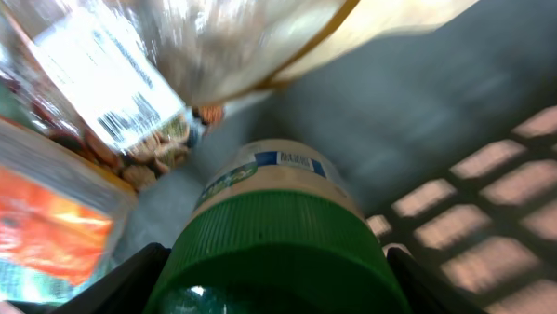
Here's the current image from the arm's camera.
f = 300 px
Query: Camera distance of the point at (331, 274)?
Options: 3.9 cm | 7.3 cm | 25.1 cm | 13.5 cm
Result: 7.3 cm
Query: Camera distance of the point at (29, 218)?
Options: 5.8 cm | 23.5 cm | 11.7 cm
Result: 11.7 cm
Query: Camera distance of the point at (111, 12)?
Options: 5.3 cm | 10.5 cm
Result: 10.5 cm
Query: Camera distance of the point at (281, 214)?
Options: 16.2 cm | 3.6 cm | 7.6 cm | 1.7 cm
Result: 7.6 cm
